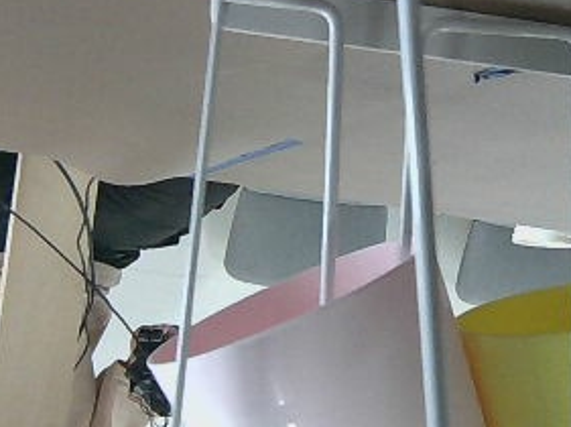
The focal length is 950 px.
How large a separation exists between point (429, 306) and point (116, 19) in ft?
0.593

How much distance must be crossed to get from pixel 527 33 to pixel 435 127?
0.166m

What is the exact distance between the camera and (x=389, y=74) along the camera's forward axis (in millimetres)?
326

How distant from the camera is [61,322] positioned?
1263 millimetres

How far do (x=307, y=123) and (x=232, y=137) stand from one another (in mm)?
70

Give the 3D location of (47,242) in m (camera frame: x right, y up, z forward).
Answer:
(-0.300, -0.037, 1.244)

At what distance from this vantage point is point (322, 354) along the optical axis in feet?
0.643

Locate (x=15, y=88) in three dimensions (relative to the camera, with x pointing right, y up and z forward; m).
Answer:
(-0.115, 0.054, 0.419)

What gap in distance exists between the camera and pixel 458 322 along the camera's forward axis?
0.845ft

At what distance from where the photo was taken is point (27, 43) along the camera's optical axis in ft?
1.106

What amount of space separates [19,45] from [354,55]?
0.395ft

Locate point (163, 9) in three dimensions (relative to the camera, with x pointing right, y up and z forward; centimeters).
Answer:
(-3.6, 6.0, 28.1)

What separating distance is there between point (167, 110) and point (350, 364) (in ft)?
0.829

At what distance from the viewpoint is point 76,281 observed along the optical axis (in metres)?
1.272

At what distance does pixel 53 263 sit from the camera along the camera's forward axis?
1263mm

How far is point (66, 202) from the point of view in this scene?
1269mm

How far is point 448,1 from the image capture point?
24.2 centimetres
